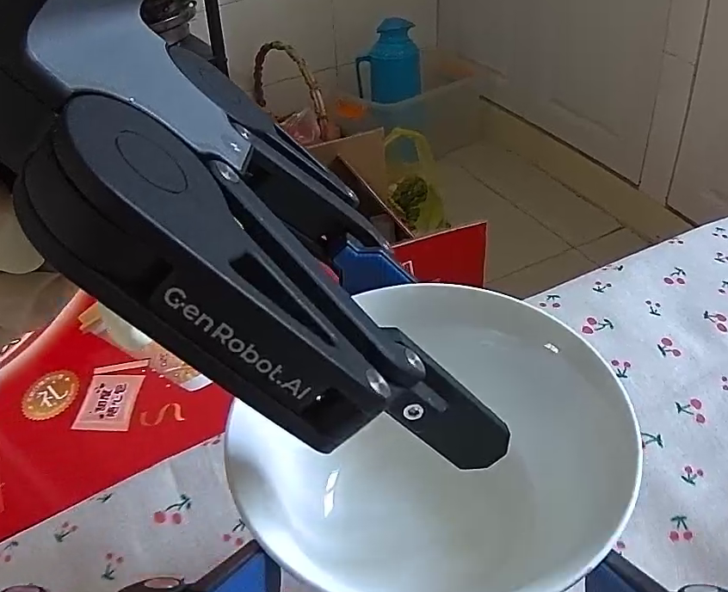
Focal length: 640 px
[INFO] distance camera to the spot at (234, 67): 1.49m
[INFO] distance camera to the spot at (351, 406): 0.12m
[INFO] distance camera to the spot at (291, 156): 0.20m
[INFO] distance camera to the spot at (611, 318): 0.33m
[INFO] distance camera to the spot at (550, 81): 1.40m
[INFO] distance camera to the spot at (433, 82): 1.60m
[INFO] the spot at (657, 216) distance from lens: 1.25m
